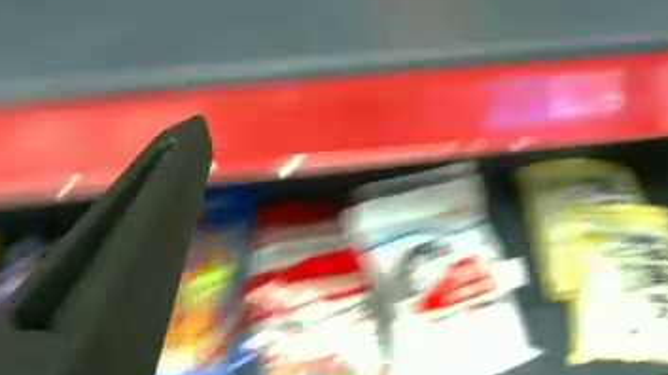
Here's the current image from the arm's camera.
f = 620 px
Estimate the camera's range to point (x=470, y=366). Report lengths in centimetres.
59.7 centimetres.
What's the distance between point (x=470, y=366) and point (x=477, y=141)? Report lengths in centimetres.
37.1 centimetres.
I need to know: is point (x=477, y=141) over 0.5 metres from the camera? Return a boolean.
False
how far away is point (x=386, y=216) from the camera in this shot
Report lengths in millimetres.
672 millimetres.
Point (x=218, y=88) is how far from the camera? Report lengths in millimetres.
284 millimetres.
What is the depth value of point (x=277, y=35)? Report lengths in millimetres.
305 millimetres.
